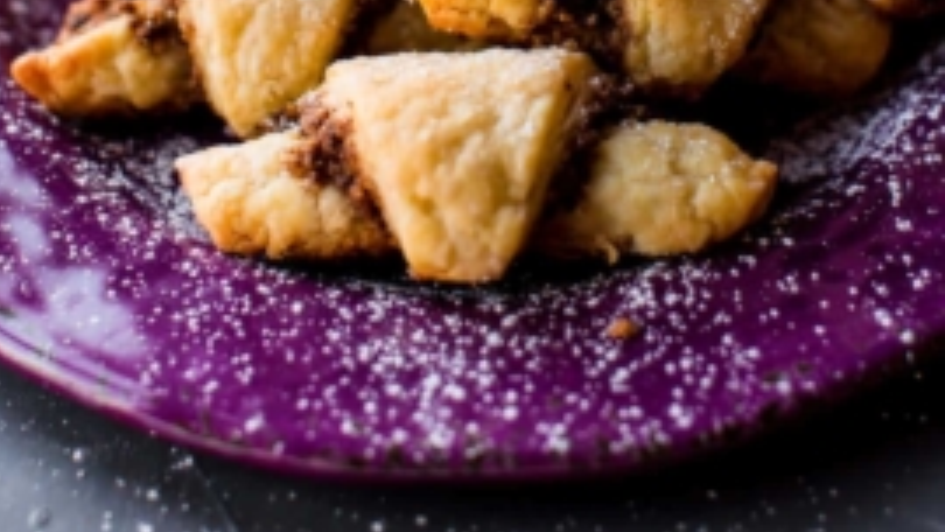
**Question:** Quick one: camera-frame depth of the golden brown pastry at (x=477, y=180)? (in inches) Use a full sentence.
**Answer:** The golden brown pastry at (x=477, y=180) appears at a camera distance of 14 in.

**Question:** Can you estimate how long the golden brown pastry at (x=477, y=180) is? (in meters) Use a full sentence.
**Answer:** The estimate for the length of the golden brown pastry at (x=477, y=180) is 0.07 m.

